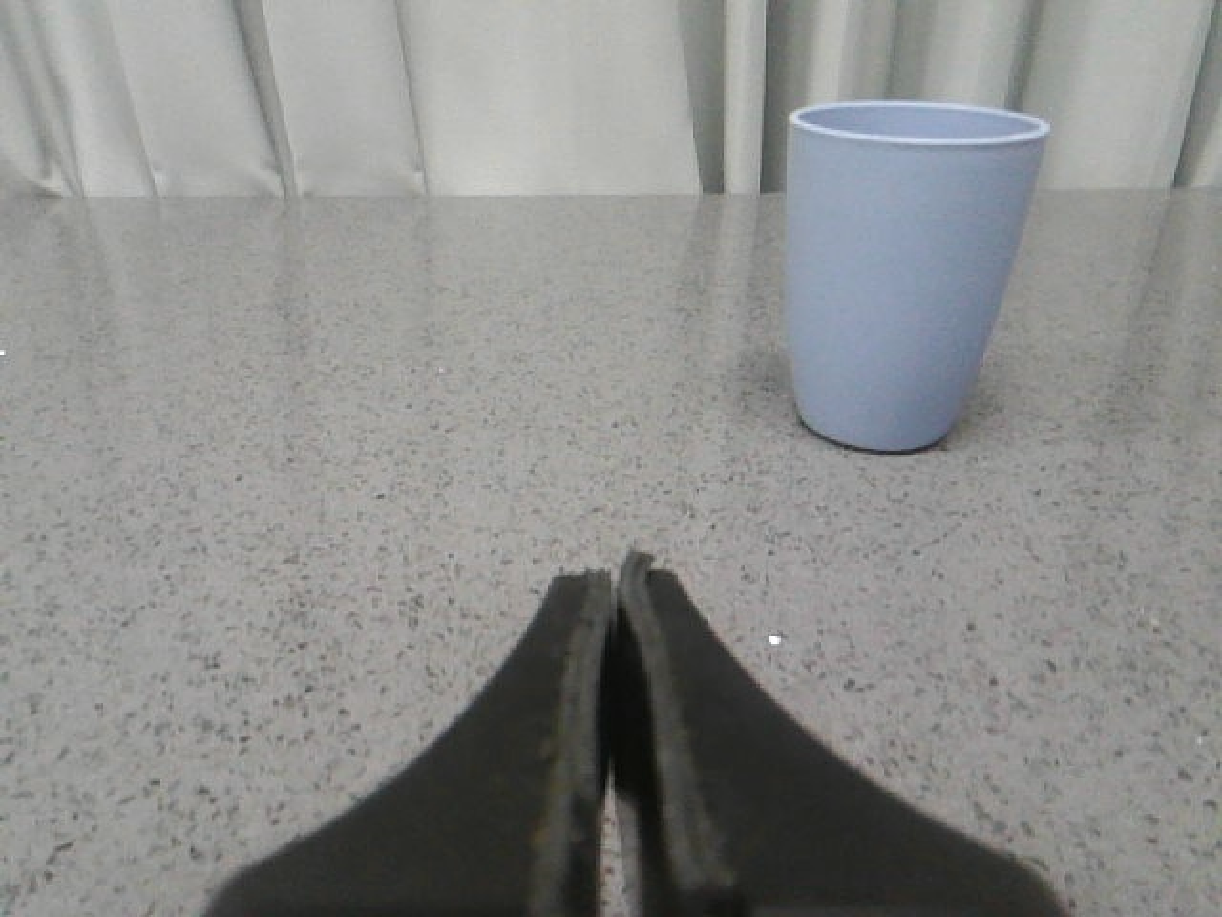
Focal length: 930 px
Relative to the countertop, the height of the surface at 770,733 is 0.092 meters.
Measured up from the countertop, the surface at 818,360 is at 0.030 meters.
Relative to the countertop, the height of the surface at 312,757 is 0.000 meters.
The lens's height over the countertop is 0.151 meters.
